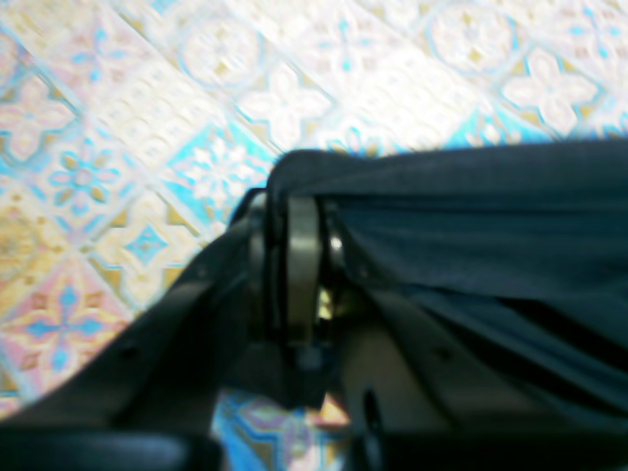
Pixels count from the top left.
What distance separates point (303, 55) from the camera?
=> 34.7 centimeters.
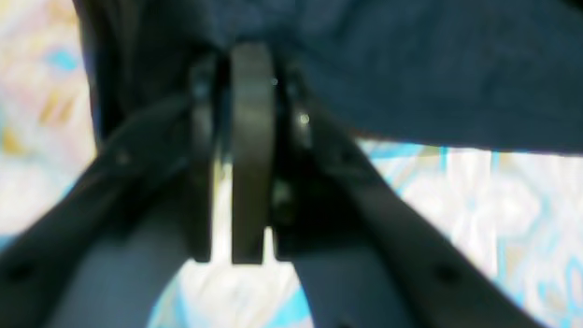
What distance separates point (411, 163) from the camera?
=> 25.4 centimeters.
